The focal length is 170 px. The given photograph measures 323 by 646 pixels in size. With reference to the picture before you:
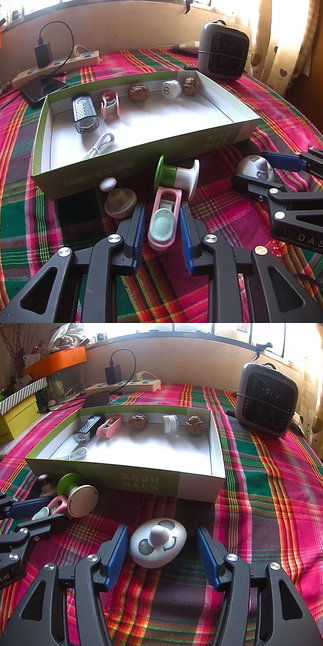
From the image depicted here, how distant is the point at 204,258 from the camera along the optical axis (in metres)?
0.067

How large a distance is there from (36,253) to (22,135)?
0.166m

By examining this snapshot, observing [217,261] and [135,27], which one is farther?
[135,27]

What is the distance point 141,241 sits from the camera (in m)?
0.085

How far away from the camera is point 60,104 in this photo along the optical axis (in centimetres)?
19.3

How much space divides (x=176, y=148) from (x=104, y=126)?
9.6 cm

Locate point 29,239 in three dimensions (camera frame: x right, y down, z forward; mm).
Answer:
(-112, 65, 95)

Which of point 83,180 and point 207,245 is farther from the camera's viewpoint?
point 83,180

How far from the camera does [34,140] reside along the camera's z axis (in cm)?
16.6

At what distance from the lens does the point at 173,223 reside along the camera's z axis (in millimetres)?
105

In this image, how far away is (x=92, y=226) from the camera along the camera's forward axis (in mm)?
114

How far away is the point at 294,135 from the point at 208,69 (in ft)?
0.725

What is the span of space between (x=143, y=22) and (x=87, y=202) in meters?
0.597

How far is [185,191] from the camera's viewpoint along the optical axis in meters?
0.123

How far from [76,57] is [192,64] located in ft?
1.032

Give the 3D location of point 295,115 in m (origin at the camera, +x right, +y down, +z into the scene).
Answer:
(0.328, -0.115, 0.295)

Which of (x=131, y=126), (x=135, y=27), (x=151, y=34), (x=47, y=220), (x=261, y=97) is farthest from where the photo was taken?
(x=151, y=34)

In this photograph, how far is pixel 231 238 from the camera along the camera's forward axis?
0.380 ft

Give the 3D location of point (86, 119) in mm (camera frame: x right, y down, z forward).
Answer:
(-79, -45, 160)

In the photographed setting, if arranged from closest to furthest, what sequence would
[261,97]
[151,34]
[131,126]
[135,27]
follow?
[131,126] → [261,97] → [135,27] → [151,34]

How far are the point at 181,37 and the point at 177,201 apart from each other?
64.9 centimetres

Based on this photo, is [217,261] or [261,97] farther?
[261,97]

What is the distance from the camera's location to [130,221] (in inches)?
3.68
